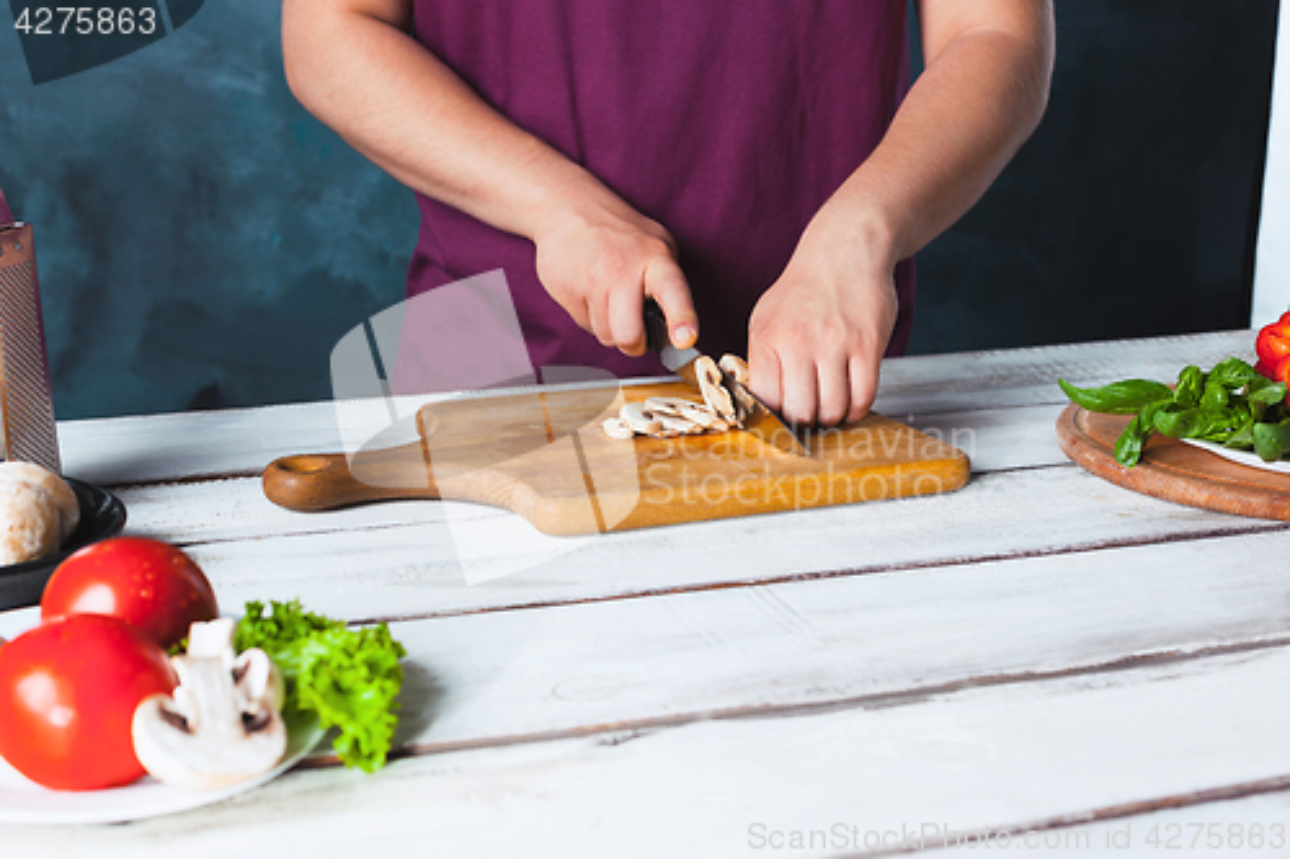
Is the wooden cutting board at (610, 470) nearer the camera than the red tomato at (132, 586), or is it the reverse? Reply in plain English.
The red tomato is the nearer one.

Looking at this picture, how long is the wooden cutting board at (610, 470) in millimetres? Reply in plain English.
It's 416 millimeters long.

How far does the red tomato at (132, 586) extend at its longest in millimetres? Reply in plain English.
My estimate is 73 millimeters.

